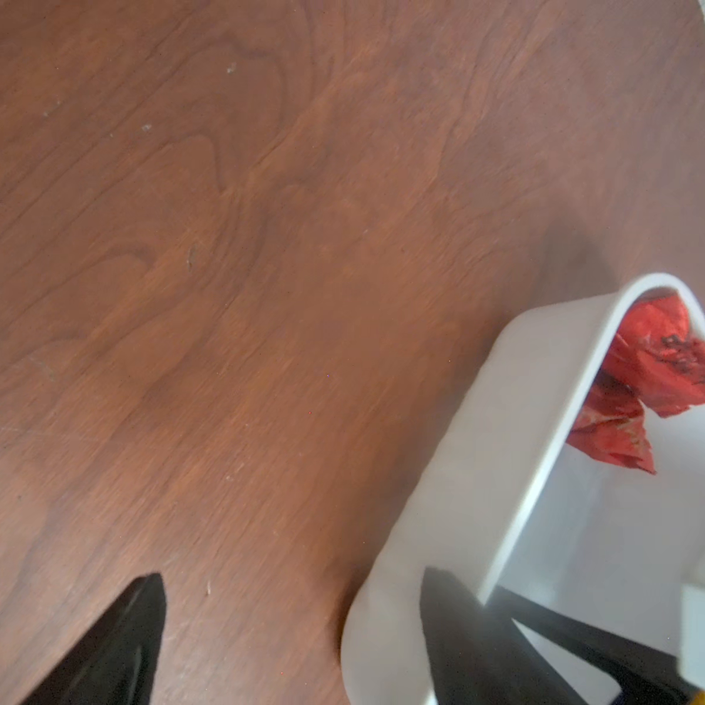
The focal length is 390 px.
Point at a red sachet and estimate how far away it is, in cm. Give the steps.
Pixel: (607, 432)
Endpoints: (608, 463), (637, 399)
Size in the image = √((637 - 608)² + (463 - 399)²) = 70 px
True size ≈ 3.8 cm
Depth = focal length × true size / size in the image = 390 × 3.8 / 70 = 21.2 cm
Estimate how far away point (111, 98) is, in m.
0.141
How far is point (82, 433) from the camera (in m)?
0.142
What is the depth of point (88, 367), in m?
0.141
